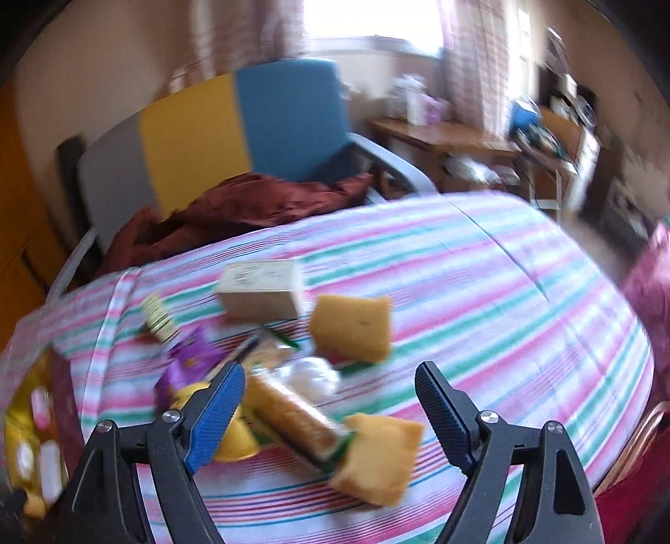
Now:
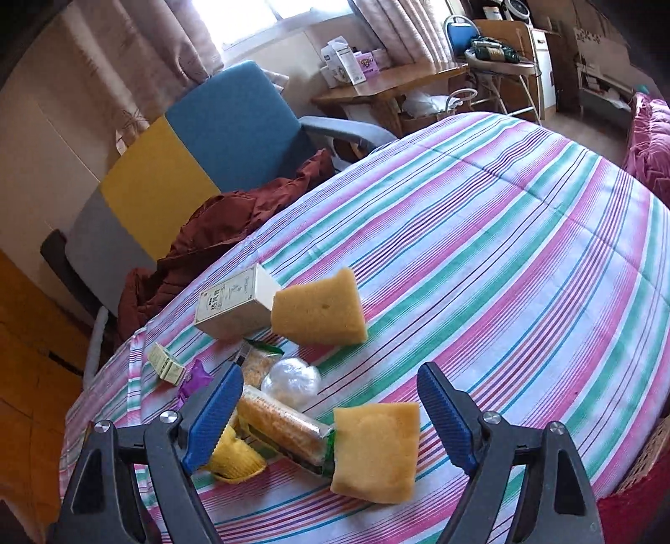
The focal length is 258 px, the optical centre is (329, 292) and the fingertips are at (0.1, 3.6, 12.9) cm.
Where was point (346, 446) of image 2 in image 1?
[361, 448]
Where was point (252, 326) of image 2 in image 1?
[268, 313]
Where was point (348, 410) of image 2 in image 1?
[369, 417]
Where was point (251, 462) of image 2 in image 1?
[245, 445]
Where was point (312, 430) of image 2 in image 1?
[328, 427]
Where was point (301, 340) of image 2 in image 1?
[324, 343]
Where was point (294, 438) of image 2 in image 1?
[307, 431]
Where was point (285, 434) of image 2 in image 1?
[298, 426]
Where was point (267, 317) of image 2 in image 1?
[289, 311]
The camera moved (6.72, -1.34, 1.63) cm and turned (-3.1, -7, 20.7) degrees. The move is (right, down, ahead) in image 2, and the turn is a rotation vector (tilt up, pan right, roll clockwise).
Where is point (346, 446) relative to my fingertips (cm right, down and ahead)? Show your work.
In image 1: (361, 448)
Lens distortion: too large to triangulate
Depth by eye ≈ 14.1 cm
Right of the camera ≈ 1.1 cm
Down from the camera ≈ 9.7 cm
Offset = (right, down, depth) − fingertips = (1.1, 9.7, 14.1) − (0.1, 3.6, 12.9) = (1.0, 6.1, 1.2) cm
Would closing now pinch that exact spot? no
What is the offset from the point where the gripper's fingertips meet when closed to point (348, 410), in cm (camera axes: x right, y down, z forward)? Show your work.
In image 1: (369, 417)
Lens distortion: too large to triangulate
Depth by eye ≈ 15.5 cm
Right of the camera ≈ 1.2 cm
Down from the camera ≈ 7.7 cm
Offset = (right, down, depth) − fingertips = (1.2, 7.7, 15.5) − (0.1, 3.6, 12.9) = (1.1, 4.1, 2.6) cm
Would closing now pinch that exact spot? no
